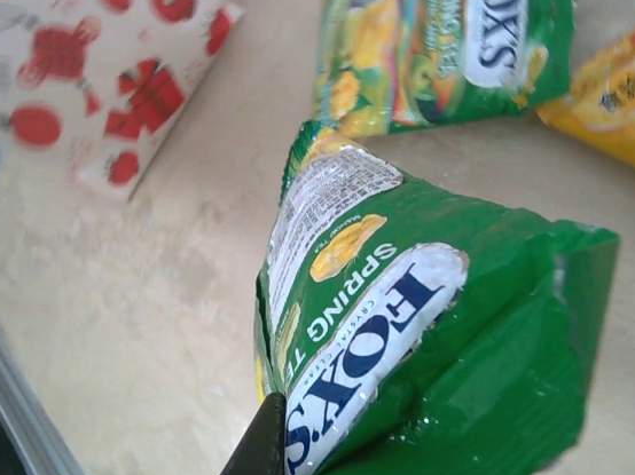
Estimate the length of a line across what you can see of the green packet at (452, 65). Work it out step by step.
Real size ≈ 15.7 cm
Endpoints: (316, 65), (567, 65)
Size in pixels = 567 - 316 = 251 px
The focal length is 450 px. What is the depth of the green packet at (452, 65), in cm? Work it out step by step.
Depth = focal length · real size / size in pixels = 450 · 15.7 / 251 = 28.1 cm
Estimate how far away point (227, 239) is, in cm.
35.7
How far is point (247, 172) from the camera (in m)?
0.36
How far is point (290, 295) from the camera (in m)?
0.10
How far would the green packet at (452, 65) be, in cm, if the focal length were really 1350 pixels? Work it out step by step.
Depth = focal length · real size / size in pixels = 1350 · 15.7 / 251 = 84.4 cm
